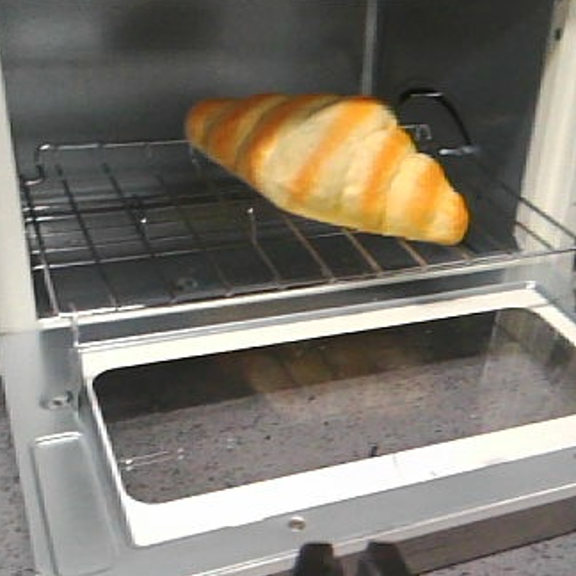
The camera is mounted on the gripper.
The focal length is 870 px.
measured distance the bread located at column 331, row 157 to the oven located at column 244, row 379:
121 mm.
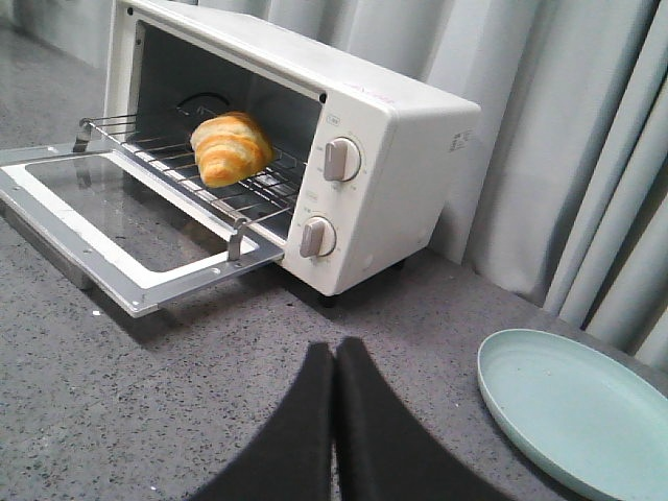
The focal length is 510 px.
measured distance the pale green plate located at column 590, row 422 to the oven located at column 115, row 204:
515 mm.
